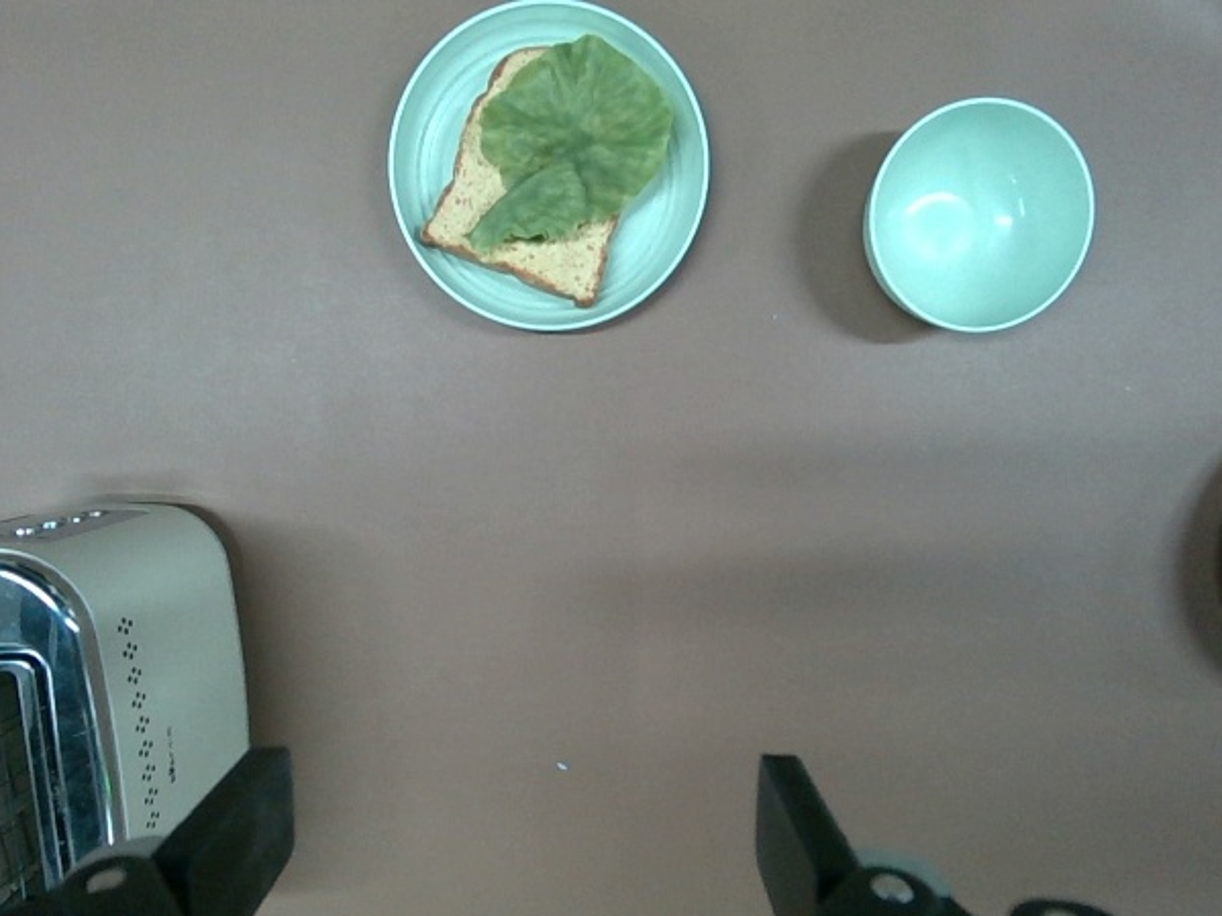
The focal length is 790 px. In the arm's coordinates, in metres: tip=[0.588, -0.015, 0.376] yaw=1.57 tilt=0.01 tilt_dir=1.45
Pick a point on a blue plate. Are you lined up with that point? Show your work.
Blue plate: pixel (657, 229)
Going straight down, the gripper lands at: (556, 540)
Gap right in the image ~ 0.070 m
Gap up in the image ~ 0.203 m
Image right, in the arm's axes = (cos(yaw), sin(yaw)) = (cos(1.57), sin(1.57)) = (0.001, 1.000)
Image up, in the arm's axes = (-sin(yaw), cos(yaw)) = (-1.000, 0.001)
Move = gap right * image right + gap up * image up = 0.070 * (0.001, 1.000) + 0.203 * (-1.000, 0.001) = (-0.203, 0.070) m
Target = tip + move = (0.588, -0.015) + (-0.203, 0.070) = (0.385, 0.055) m
Length of the move = sqrt((-0.203)**2 + 0.070**2) = 0.215 m
Lined up (within 0.02 m)? 0.215 >= 0.02, so no
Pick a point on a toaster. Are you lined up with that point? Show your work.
Toaster: pixel (82, 694)
Going straight down, the gripper lands at: (556, 540)
Gap right in the image ~ -0.223 m
Gap up in the image ~ -0.044 m
Image right, in the arm's axes = (cos(yaw), sin(yaw)) = (cos(1.57), sin(1.57)) = (0.001, 1.000)
Image up, in the arm's axes = (-sin(yaw), cos(yaw)) = (-1.000, 0.001)
Move = gap right * image right + gap up * image up = -0.223 * (0.001, 1.000) + (-0.044) * (-1.000, 0.001) = (0.044, -0.223) m
Target = tip + move = (0.588, -0.015) + (0.044, -0.223) = (0.632, -0.238) m
Length of the move = sqrt(0.044**2 + (-0.223)**2) = 0.227 m
Lined up (within 0.02 m)? 0.227 >= 0.02, so no
